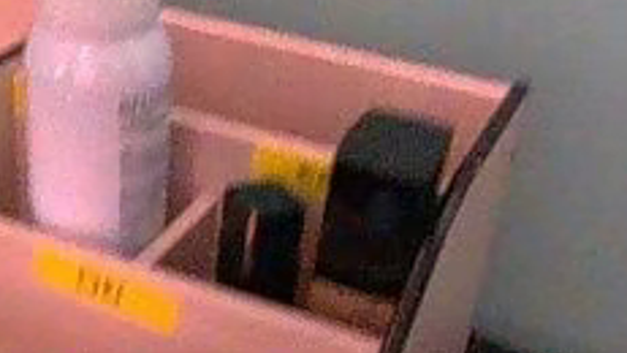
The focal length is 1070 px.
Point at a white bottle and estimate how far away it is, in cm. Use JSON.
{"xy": [99, 44], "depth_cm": 30.0}
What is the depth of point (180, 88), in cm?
40.6
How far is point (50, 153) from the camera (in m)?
0.323
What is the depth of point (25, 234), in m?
0.329
